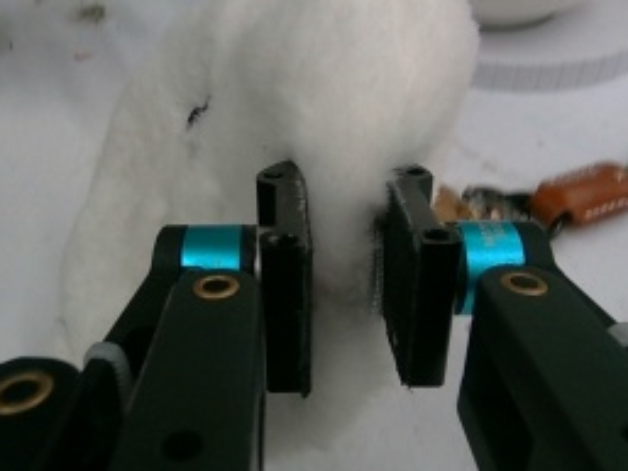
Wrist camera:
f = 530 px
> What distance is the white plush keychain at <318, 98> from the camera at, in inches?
4.0 inches
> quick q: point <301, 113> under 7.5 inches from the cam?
yes
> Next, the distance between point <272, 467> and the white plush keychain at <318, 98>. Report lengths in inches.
4.1 inches
